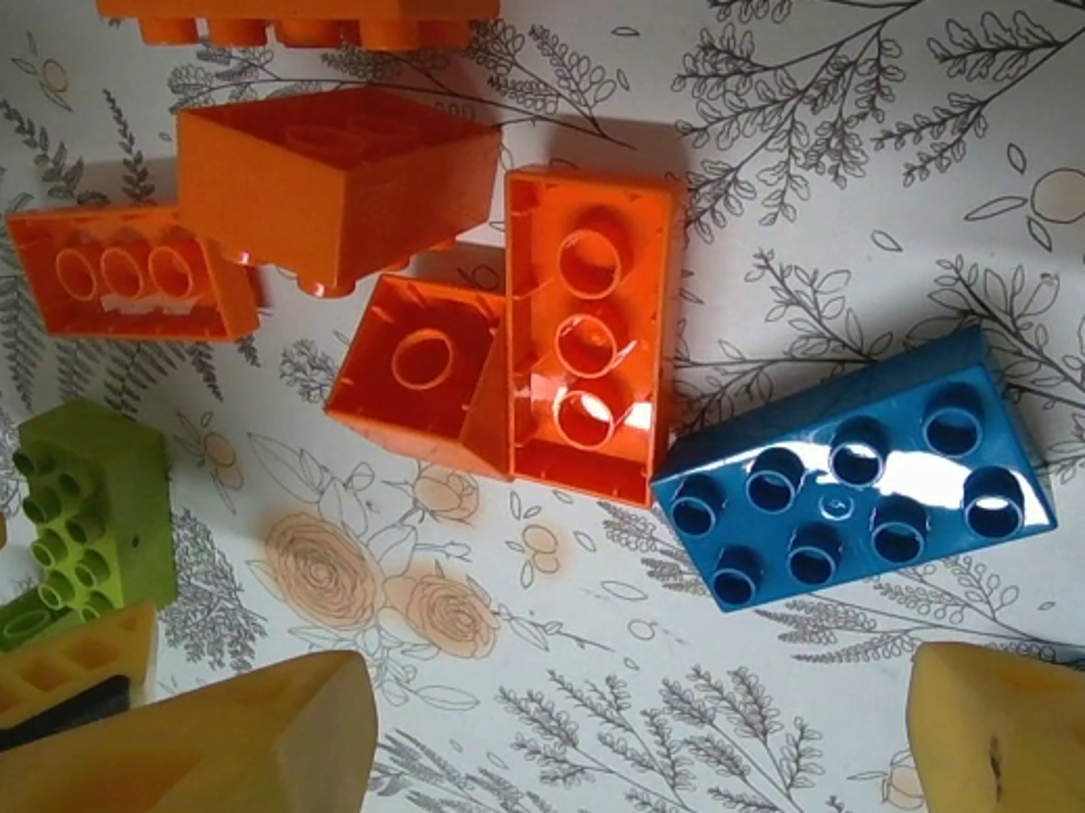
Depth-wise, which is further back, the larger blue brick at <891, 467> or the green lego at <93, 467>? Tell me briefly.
That would be the green lego.
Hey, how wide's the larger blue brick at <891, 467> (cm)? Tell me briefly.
Best guess: 3.4 centimeters.
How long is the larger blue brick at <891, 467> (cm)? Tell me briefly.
6.3 centimeters, roughly.
